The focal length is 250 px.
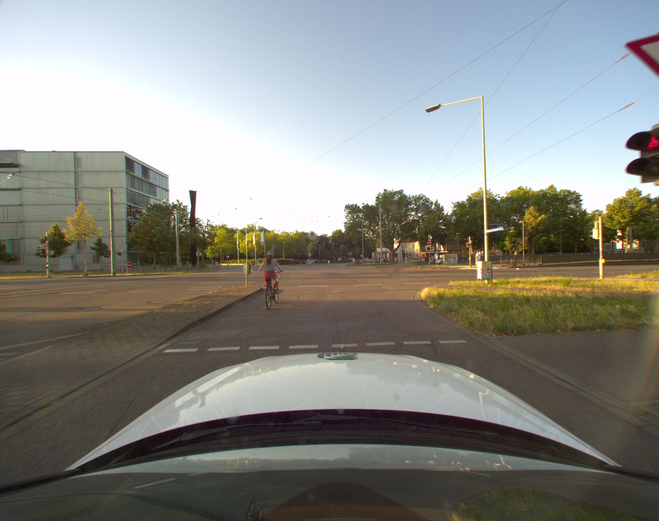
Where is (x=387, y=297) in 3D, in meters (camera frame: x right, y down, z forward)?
(2.03, 1.46, 9.44)

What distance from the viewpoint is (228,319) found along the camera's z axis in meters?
6.27

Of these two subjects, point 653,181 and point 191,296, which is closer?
point 653,181

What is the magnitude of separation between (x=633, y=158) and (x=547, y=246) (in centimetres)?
8834

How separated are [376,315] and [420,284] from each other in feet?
25.2

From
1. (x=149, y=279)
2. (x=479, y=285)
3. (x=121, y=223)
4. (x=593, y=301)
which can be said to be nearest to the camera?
(x=593, y=301)

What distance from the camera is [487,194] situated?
1246 centimetres

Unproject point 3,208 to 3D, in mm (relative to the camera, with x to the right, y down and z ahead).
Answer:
(-72749, -10974, 54220)

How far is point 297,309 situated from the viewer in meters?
7.40

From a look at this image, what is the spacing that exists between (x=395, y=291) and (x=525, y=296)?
15.2ft

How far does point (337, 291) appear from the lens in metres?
11.4

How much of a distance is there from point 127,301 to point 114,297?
1.84 m

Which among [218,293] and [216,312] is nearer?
[216,312]

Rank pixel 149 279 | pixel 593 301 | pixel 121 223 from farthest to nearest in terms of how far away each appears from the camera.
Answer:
1. pixel 121 223
2. pixel 149 279
3. pixel 593 301

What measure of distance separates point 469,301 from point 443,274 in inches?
478

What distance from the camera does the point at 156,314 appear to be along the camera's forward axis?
254 inches

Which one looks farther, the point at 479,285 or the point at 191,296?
the point at 479,285

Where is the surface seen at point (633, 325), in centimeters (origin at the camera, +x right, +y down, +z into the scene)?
(595, 131, 490)

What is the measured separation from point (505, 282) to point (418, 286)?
427 cm

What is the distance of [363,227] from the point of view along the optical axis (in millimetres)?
53779

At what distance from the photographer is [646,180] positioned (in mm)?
2711

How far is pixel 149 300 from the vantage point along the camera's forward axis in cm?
980

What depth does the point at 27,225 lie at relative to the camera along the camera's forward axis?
5451 centimetres
